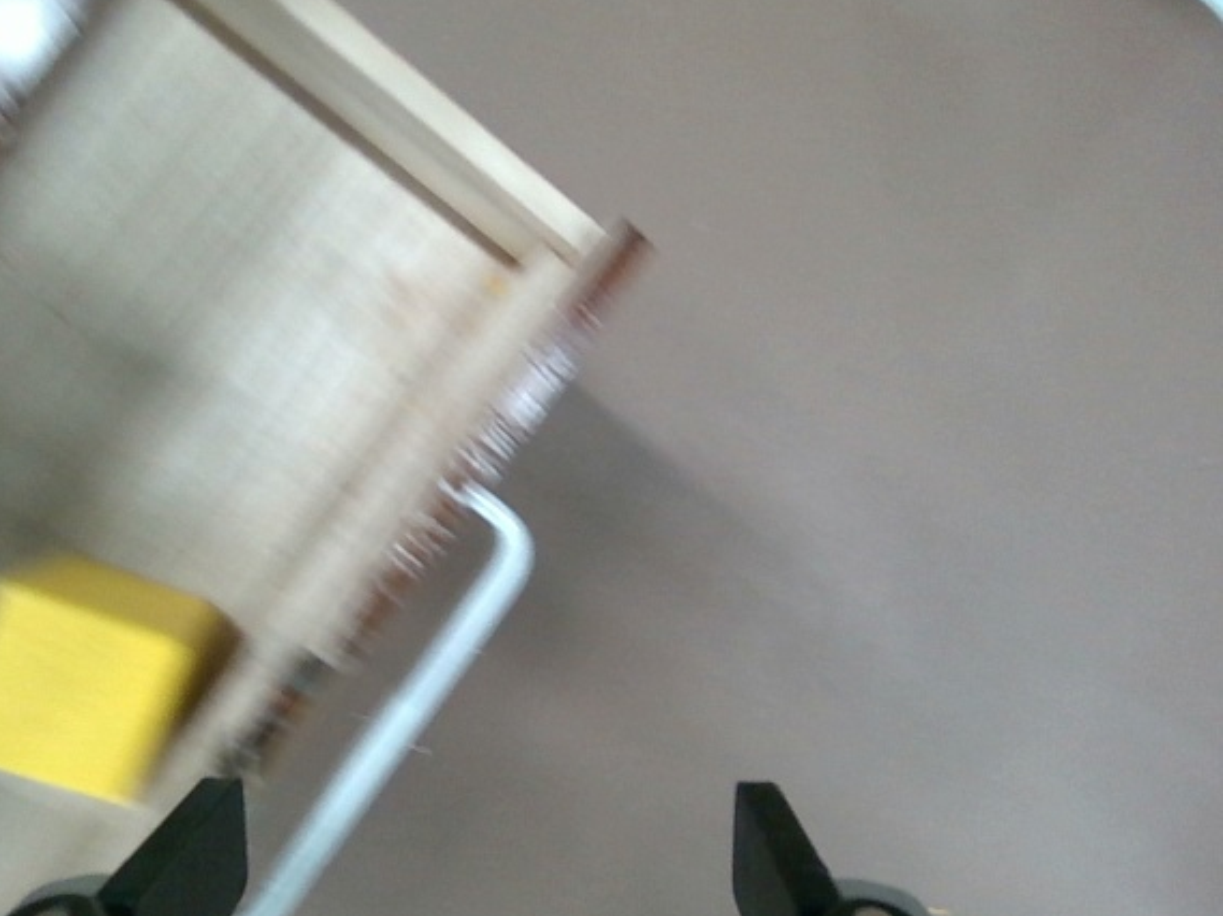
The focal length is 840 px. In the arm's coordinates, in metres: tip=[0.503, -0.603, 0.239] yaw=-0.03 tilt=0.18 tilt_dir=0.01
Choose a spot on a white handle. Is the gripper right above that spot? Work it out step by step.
White handle: pixel (488, 598)
Spot straight below the gripper: (428, 599)
Error right in the picture ≈ 0.029 m
Error up in the picture ≈ -0.001 m
Picture right, in the arm's axes = (cos(yaw), sin(yaw)) = (cos(-0.03), sin(-0.03)) = (1.000, -0.030)
Picture up, in the arm's axes = (-sin(yaw), cos(yaw)) = (0.030, 1.000)
Move = error right × picture right + error up × picture up = 0.029 × (1.000, -0.030) + (-0.001) × (0.030, 1.000) = (0.029, -0.002) m
Goal = tip + move = (0.503, -0.603) + (0.029, -0.002) = (0.532, -0.605) m
Length of the move = √(0.029² + (-0.002)²) = 0.029 m
Lined up (within 0.02 m)? 0.029 ≥ 0.02, so no
